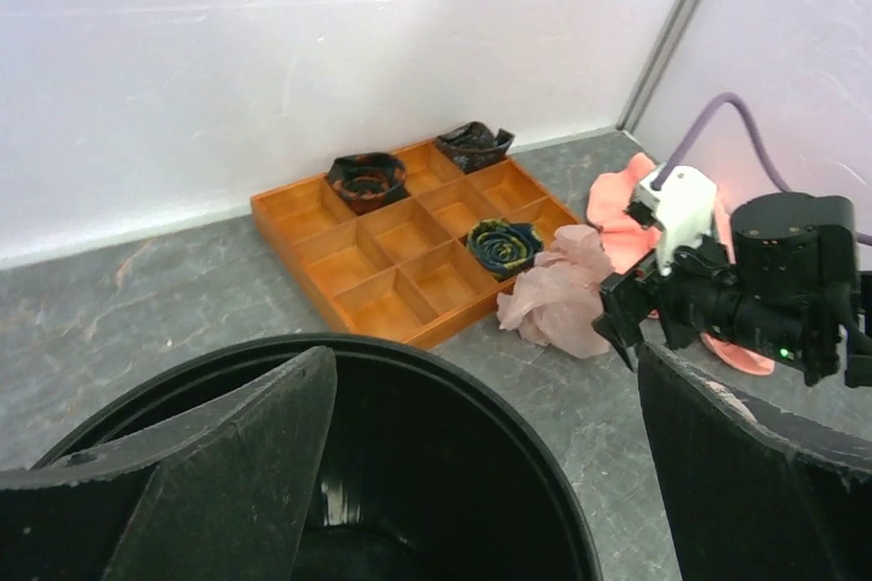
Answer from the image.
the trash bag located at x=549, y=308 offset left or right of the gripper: right: 61 millimeters
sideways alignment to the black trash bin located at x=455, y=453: left: 17 millimeters
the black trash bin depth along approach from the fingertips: 35 millimeters
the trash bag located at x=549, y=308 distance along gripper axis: 236 millimeters
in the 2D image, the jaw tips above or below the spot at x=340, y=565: above
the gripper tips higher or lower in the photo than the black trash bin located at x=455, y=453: higher
